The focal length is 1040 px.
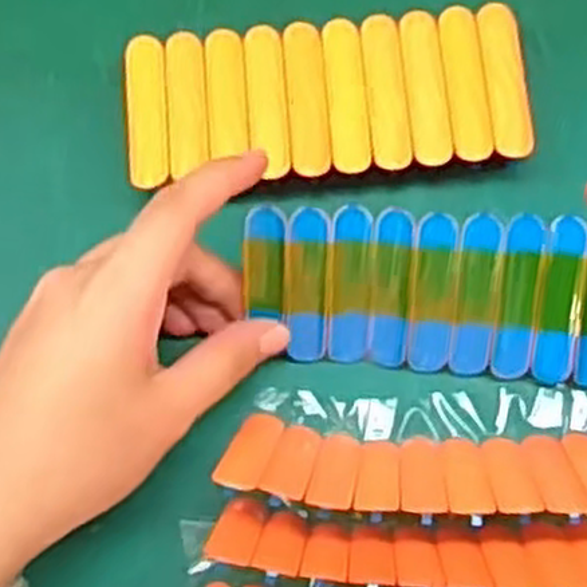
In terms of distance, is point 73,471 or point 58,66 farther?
point 58,66

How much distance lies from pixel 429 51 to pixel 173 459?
187mm

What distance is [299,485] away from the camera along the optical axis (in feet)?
1.122

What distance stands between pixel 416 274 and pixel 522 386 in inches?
2.47

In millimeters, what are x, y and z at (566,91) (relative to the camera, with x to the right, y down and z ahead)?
(112, -82, 428)

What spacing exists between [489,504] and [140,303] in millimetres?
131

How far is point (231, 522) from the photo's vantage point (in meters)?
0.359

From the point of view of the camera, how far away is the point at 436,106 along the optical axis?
0.408 meters

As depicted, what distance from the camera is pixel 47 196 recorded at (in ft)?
1.379

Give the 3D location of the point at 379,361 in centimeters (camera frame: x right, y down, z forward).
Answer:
(3.3, 2.6, 39.1)

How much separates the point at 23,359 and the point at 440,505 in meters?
0.143

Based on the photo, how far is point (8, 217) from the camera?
420 mm

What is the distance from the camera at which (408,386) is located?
397 millimetres

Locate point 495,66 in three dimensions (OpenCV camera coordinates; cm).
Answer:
(7.9, -8.8, 41.1)

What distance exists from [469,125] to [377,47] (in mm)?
49

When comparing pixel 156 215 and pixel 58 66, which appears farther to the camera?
pixel 58 66

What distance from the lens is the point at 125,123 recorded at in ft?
1.373

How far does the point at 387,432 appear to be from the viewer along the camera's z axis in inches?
15.24

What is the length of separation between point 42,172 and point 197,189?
0.101 metres

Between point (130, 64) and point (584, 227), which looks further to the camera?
point (130, 64)

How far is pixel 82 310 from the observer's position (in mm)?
337
